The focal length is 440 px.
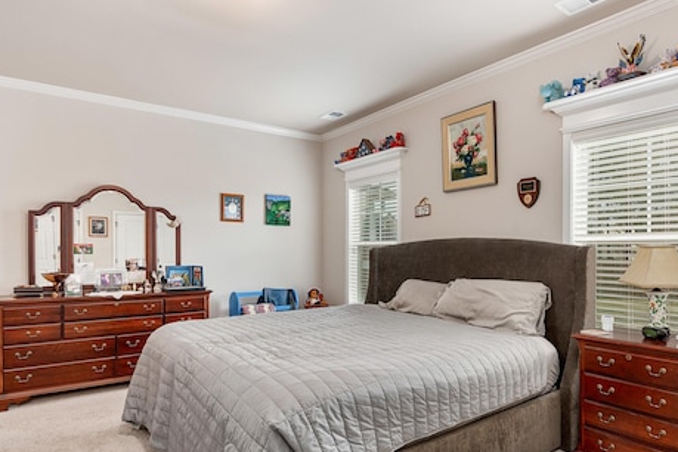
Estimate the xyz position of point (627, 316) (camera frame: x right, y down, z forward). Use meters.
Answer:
(1.79, 0.57, 2.59)

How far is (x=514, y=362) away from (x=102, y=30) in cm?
321

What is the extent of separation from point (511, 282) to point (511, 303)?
206 millimetres

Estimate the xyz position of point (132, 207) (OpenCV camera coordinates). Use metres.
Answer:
(-1.95, -0.16, 4.42)

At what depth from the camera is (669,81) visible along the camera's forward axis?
2.34m

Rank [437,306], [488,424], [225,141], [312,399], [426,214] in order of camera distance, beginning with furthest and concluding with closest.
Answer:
[225,141] → [426,214] → [437,306] → [488,424] → [312,399]

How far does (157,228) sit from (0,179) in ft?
4.05

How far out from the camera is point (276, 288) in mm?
5061

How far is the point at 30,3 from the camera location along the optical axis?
2.75 metres

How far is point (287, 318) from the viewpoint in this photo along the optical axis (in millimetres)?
3130

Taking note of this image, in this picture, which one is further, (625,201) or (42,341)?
(42,341)

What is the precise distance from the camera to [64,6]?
277cm

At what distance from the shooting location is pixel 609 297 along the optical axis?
2.67 meters

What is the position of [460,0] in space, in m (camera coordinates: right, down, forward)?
(0.70, -1.27, 2.55)

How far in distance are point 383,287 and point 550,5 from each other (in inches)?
101

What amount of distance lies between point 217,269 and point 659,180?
13.1 ft

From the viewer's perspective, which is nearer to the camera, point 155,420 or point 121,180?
point 155,420

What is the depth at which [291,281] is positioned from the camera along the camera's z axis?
530 centimetres

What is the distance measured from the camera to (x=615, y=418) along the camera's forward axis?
2.06 meters

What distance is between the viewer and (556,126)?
118 inches

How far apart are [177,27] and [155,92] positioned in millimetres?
1355

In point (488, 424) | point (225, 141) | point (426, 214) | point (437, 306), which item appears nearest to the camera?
point (488, 424)
